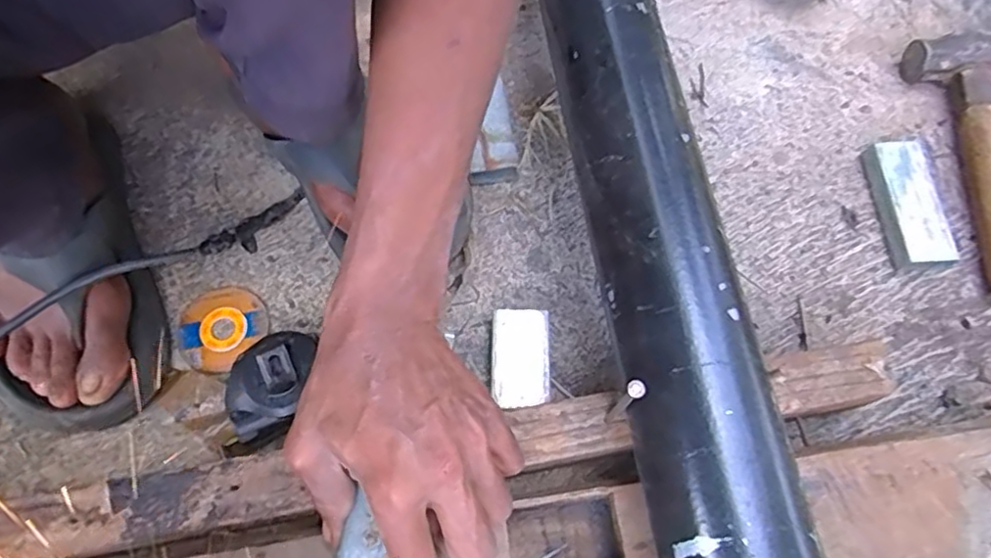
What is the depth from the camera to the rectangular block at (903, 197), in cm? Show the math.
Edges: (887, 141), (928, 268)
Physical size parallel to the image plane ≈ 9.9 cm
Size in pixels = sqrt((928 - 887)^2 + (268 - 141)^2) = 133 px
Focal length ≈ 630 px
Distance = focal length * physical size / size in pixels = 630 * 9.9 / 133 = 46.9 cm
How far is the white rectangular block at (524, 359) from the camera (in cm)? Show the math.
Edges: (520, 309), (520, 408)
Physical size parallel to the image plane ≈ 6.5 cm
Size in pixels = 408 - 309 = 99 px
Distance = focal length * physical size / size in pixels = 630 * 6.5 / 99 = 41.4 cm
